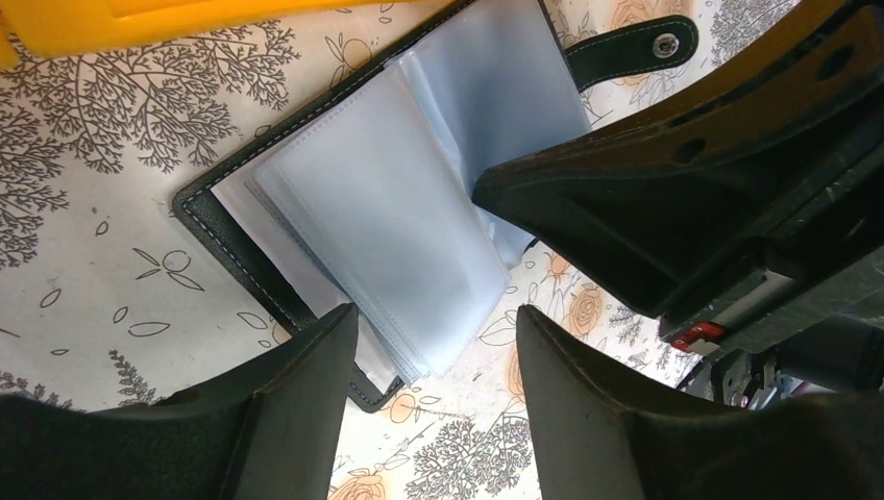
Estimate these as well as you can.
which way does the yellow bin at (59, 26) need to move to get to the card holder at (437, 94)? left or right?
right
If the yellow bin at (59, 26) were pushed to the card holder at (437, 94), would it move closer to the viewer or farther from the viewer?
farther
